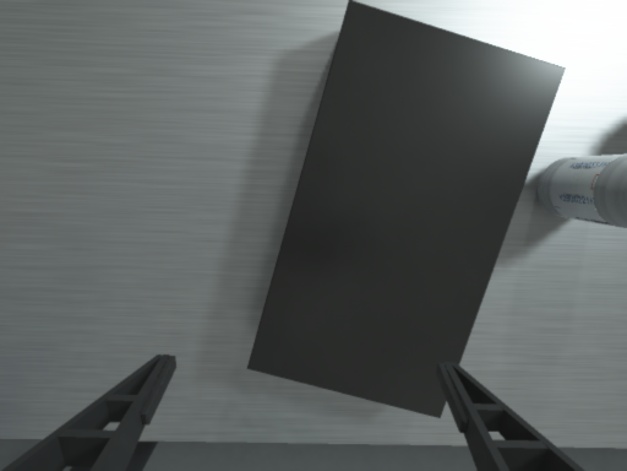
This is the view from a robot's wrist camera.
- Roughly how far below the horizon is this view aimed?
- approximately 81°
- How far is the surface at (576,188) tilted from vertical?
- approximately 0°
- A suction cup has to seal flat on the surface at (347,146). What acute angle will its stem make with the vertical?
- approximately 0°
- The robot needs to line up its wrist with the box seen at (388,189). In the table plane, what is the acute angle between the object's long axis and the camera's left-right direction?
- approximately 74°
